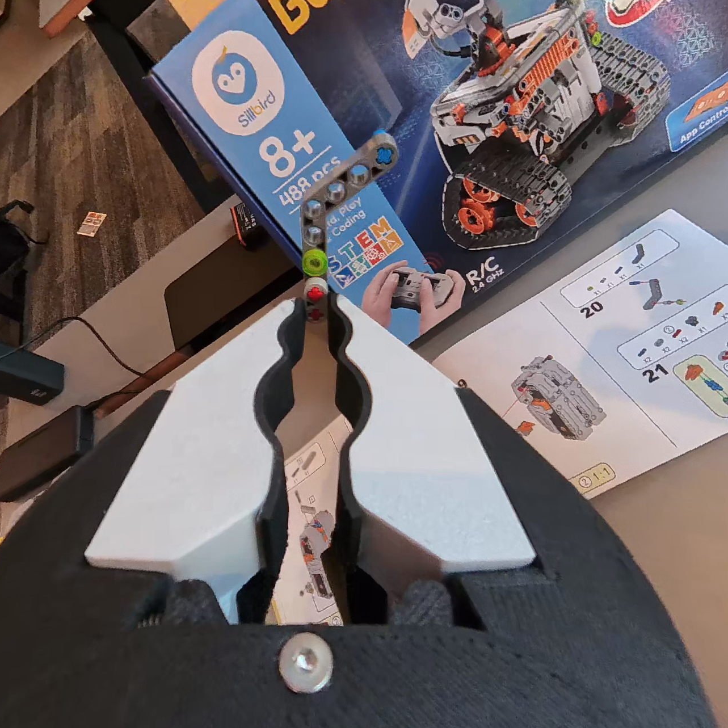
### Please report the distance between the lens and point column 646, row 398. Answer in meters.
The camera is 0.278 m from point column 646, row 398.

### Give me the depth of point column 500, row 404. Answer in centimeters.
Approximately 30.3 cm.

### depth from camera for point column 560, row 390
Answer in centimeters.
It's 29.4 cm away.

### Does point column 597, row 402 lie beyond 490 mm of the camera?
no

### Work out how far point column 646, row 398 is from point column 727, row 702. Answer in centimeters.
14.0 cm or so.

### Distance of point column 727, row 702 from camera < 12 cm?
no

